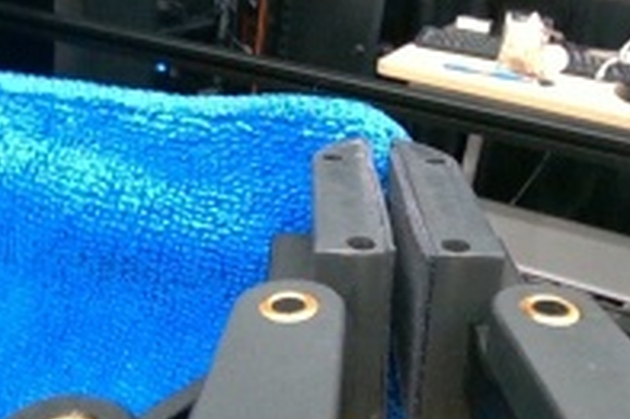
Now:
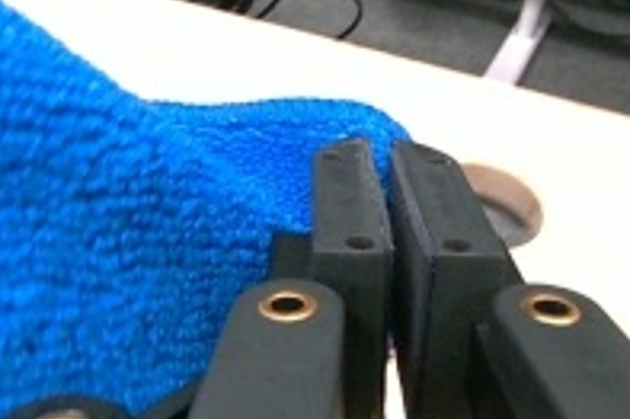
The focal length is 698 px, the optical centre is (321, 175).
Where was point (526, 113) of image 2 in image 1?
out of view
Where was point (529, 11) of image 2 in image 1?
hidden
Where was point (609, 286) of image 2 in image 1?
out of view
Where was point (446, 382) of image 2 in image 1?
on the gripper
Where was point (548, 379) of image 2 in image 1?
on the gripper
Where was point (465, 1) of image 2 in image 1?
hidden
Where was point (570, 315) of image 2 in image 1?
on the gripper
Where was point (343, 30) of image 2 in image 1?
hidden
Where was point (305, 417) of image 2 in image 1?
on the gripper
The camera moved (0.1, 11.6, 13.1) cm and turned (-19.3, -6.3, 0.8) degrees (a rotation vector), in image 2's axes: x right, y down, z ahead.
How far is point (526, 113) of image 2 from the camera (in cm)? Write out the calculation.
In image 1: out of view, so can't triangulate
Estimated depth ≈ 31.8 cm
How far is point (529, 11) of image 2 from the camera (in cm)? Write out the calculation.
In image 1: hidden, so can't triangulate
Estimated depth ≈ 148.5 cm
